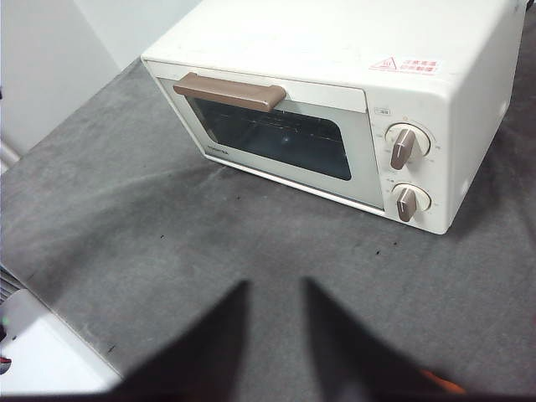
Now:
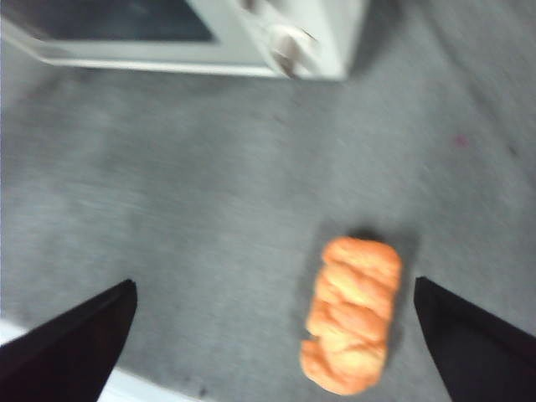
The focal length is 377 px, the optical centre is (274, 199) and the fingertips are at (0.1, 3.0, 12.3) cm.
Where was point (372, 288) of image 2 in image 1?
out of view
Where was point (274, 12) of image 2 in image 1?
[407, 175]
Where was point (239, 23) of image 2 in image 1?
[377, 174]
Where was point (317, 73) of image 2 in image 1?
[423, 226]
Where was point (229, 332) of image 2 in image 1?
out of view
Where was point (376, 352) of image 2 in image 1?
out of view
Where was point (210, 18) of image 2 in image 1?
[354, 164]
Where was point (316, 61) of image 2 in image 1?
[426, 218]
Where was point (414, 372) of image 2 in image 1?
out of view
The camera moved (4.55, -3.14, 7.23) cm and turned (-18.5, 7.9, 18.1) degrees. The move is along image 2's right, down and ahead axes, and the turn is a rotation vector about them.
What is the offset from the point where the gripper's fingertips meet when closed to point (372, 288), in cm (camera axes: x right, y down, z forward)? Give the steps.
Same point in image 1: out of view, so can't triangulate
Depth by eye ≈ 25.7 cm
Right of the camera = (x − centre x) × depth ÷ focal length = (372 − 274) × 25.7 ÷ 377 = 6.7 cm
Down from the camera = (y − centre y) × depth ÷ focal length = (288 − 199) × 25.7 ÷ 377 = 6.1 cm
Offset = (right, down, depth) − fingertips = (6.7, 6.1, 25.7) − (0.1, 3.0, 12.3) = (6.6, 3.1, 13.4) cm
Is that point where the fingertips would close? no
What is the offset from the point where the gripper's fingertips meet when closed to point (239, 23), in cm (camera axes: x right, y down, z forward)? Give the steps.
Same point in image 1: (377, 174)
Lens distortion: small
With the camera's turn undone = (377, 174) rotated by (18.5, -7.9, -18.1) degrees = (296, 23)
Parallax in x = 296 − 239 = 57 px
Pixels from centre = 296 − 274 = 22 px
Depth = (focal length × move right − pixels from centre × move ahead) ÷ parallax = (377 × 4.55 − 22 × 7.23) ÷ 57 = (1715.35 − 159.06) ÷ 57 = 1556.29 ÷ 57 = 27.3 cm
Right of the camera = (x − centre x) × depth ÷ focal length = (239 − 274) × 27.3 ÷ 377 = -2.5 cm
Down from the camera = (y − centre y) × depth ÷ focal length = (23 − 199) × 27.3 ÷ 377 = -12.7 cm
Offset = (right, down, depth) − fingertips = (-2.5, -12.7, 27.3) − (0.1, 3.0, 12.3) = (-2.6, -15.7, 15.0) cm
Is that point where the fingertips would close? no
